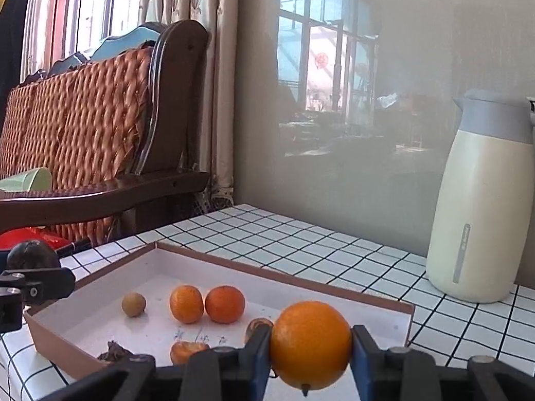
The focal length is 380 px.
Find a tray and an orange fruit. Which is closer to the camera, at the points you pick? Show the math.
Tray: at (70, 331), depth ≈ 33.0 cm
Orange fruit: at (310, 340), depth ≈ 11.3 cm
Comparison: 11.3 < 33.0
Closer: orange fruit
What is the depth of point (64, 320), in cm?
32.5
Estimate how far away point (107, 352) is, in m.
0.305
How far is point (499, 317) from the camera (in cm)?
44.0
